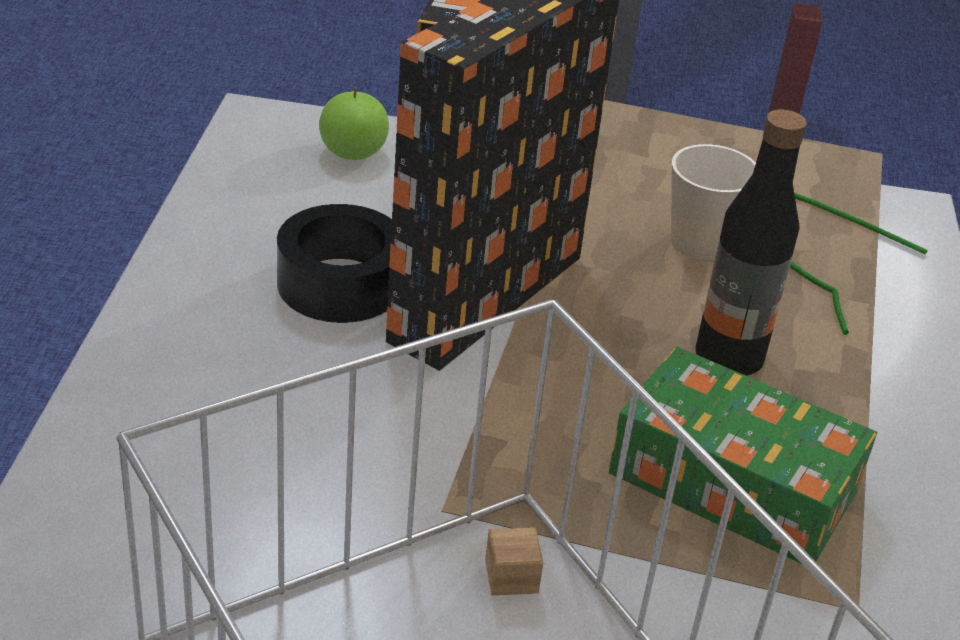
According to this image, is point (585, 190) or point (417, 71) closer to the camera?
point (417, 71)

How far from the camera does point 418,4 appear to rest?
11.923 ft

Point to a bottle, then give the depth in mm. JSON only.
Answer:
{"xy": [754, 253], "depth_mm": 1130}

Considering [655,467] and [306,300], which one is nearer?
[655,467]

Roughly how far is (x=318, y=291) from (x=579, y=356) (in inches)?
8.93

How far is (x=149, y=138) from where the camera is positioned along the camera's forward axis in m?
3.03

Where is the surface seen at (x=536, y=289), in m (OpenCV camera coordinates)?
(0.050, -0.027, 1.272)

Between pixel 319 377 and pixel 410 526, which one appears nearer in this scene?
pixel 319 377

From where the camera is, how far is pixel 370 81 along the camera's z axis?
3.30 metres

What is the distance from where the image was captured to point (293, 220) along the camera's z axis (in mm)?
1253

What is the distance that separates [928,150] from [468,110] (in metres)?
2.46

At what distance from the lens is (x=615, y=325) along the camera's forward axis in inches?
49.17

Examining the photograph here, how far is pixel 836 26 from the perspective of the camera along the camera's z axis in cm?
373.0

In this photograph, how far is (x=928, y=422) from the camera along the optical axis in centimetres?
118.1

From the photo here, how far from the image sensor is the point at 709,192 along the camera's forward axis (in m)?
1.28

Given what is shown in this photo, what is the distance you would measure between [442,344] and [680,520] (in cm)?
24.2

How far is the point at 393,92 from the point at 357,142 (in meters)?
1.91

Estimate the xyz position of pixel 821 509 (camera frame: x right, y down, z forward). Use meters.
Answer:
(0.240, 0.133, 1.005)
